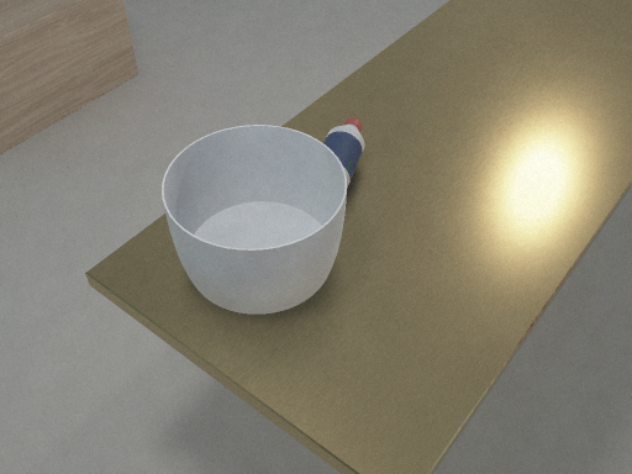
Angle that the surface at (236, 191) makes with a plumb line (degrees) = 11
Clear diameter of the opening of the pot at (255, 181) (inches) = 8.7
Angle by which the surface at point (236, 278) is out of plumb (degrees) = 3
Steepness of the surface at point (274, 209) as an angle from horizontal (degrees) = 1
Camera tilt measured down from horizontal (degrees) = 47
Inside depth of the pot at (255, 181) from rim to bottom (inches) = 5.1
